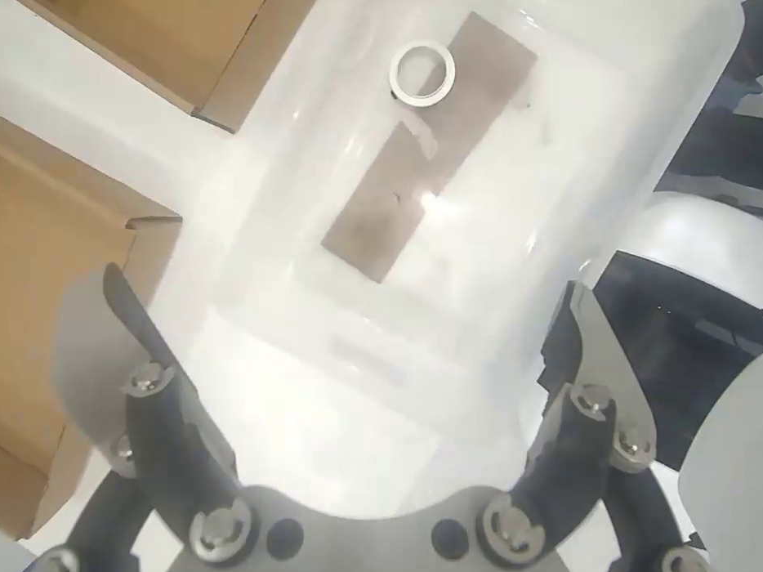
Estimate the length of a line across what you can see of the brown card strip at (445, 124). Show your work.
Real size ~ 21.3 cm
Opposite edges: (353, 265), (505, 34)
Size in pixels = sqrt((505 - 353)**2 + (265 - 34)**2) = 277 px
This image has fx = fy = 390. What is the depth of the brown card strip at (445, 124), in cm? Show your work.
Depth = focal length * real size / size in pixels = 390 * 21.3 / 277 = 30.0 cm
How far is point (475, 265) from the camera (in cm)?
31.7
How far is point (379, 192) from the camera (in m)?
0.32
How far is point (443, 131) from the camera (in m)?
0.30
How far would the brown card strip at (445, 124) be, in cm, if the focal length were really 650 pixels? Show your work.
Depth = focal length * real size / size in pixels = 650 * 21.3 / 277 = 50.0 cm
